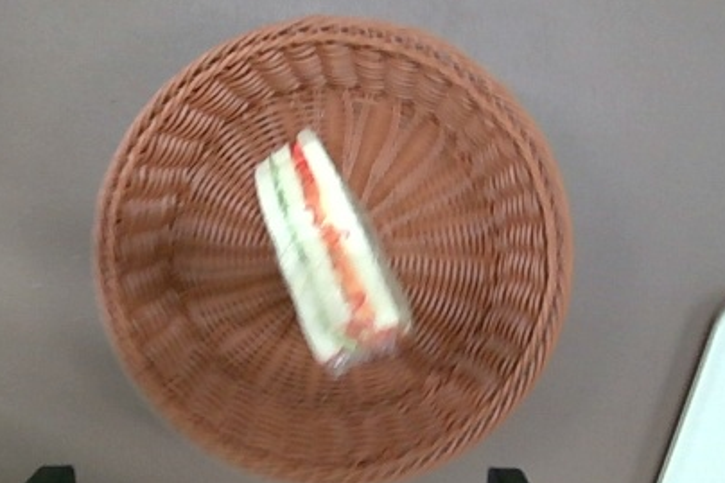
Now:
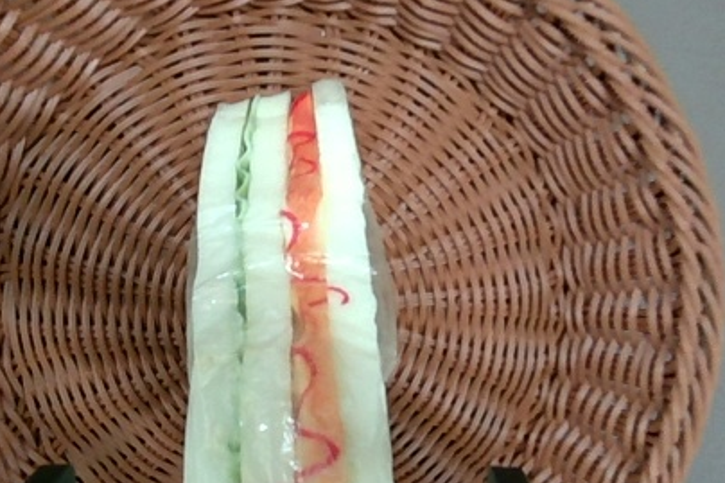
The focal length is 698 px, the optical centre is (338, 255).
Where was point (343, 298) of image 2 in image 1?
[346, 235]
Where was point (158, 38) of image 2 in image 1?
[211, 144]
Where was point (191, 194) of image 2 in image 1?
[259, 216]
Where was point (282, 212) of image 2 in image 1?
[306, 207]
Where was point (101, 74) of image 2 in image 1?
[190, 174]
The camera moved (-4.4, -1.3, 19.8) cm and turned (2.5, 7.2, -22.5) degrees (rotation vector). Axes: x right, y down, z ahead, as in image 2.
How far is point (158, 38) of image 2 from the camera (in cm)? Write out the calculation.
Match in image 1: (211, 144)
Lens distortion: small
Without the rotation = (211, 144) rotated by (-2.5, -7.2, 22.5) degrees = (169, 114)
Shift in y = 114 - 38 = 76 px
Pixels from centre = 114 - 255 = -141 px
Depth = (focal length * move down - pixels from centre * move ahead) / shift = (698 * (-1.3) - (-141) * 19.8) / 76 = (-907.4 - (-2791.8)) / 76 = 1884.4 / 76 = 24.8 cm
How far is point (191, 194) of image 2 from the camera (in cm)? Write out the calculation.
Match in image 1: (259, 216)
Lens distortion: small
Without the rotation = (259, 216) rotated by (-2.5, -7.2, 22.5) degrees = (187, 200)
Shift in y = 200 - 194 = 6 px, too small to triangulate
Depth ~ 26.3 cm
